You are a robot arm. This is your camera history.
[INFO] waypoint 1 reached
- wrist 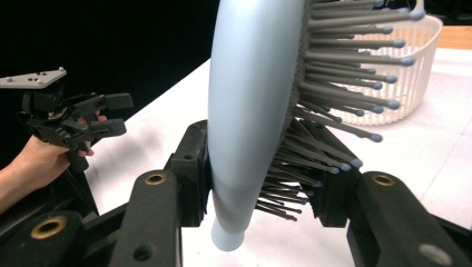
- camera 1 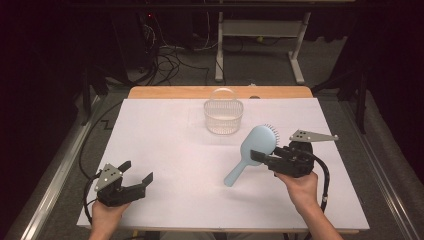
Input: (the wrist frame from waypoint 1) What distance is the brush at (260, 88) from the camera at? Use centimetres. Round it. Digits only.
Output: 5
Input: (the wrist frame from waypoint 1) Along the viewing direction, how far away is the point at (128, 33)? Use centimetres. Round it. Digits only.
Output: 103
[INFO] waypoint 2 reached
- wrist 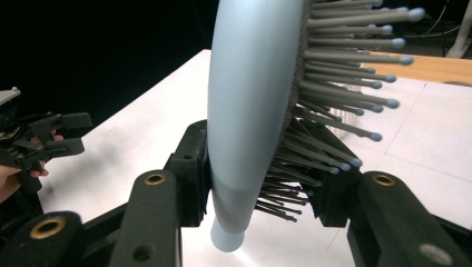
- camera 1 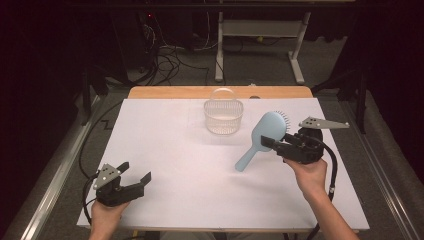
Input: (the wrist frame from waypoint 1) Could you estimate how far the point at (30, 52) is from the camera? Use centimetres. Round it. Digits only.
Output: 84
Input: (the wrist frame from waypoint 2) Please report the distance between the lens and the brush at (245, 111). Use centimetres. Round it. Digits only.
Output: 6
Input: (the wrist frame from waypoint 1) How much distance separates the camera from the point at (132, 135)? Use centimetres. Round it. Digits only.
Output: 49
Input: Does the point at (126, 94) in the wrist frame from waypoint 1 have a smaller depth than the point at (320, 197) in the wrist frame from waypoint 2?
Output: No
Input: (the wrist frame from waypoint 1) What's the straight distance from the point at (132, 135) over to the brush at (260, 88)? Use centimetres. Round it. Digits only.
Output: 48
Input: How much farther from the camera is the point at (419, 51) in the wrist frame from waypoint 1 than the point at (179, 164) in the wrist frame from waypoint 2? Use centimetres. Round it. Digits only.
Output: 14
